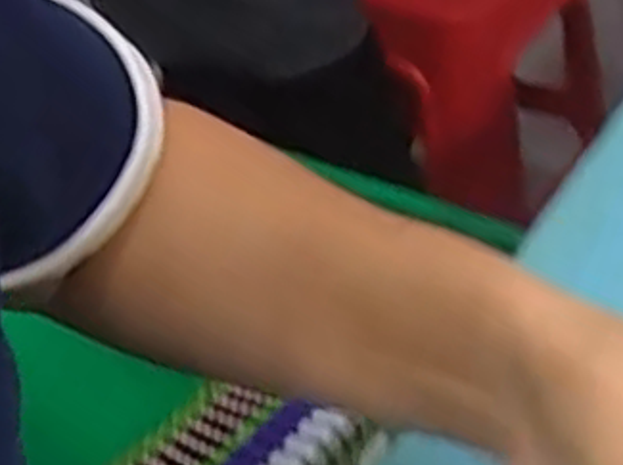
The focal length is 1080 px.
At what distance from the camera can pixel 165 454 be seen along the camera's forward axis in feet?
2.570

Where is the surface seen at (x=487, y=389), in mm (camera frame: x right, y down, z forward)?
(50, 44, 304)

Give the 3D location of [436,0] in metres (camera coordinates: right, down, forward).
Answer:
(0.181, -0.339, 1.555)

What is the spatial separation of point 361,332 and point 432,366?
2.8 cm

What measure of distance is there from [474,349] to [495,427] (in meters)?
0.023

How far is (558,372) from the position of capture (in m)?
0.277

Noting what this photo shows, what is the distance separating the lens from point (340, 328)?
342 mm

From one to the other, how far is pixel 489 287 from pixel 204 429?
0.517 metres

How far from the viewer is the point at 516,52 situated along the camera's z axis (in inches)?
57.63

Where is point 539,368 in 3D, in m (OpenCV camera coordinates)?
(0.060, 0.036, 0.284)

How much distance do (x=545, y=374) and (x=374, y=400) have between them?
2.90 inches

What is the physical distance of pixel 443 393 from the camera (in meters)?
0.317

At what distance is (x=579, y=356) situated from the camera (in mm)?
274

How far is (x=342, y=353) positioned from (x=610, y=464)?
103 millimetres

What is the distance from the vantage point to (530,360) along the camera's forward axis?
0.941 ft

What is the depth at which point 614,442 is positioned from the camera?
0.258 m

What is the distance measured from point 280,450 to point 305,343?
40.4 centimetres

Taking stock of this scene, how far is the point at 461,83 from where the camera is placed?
1.540m
